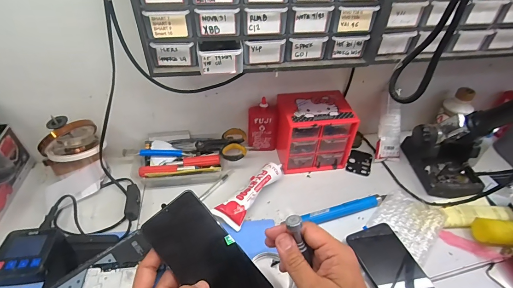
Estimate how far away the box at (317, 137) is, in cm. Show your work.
Edge pixels: (276, 132), (357, 131)
Actual size: about 15.7 cm
Size in pixels = sqrt((357 - 276)^2 + (132 - 131)^2) = 81 px
Focal length: about 280 px
Depth = focal length * actual size / size in pixels = 280 * 15.7 / 81 = 54.3 cm
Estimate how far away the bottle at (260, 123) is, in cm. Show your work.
Edge pixels: (263, 96), (262, 150)
Actual size: about 10.6 cm
Size in pixels = sqrt((263 - 262)^2 + (150 - 96)^2) = 54 px
Depth = focal length * actual size / size in pixels = 280 * 10.6 / 54 = 55.0 cm
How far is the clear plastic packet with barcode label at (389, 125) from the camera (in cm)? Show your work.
Edge pixels: (387, 90), (380, 160)
Actual size: about 13.8 cm
Size in pixels = sqrt((387 - 380)^2 + (160 - 90)^2) = 70 px
Depth = focal length * actual size / size in pixels = 280 * 13.8 / 70 = 55.2 cm
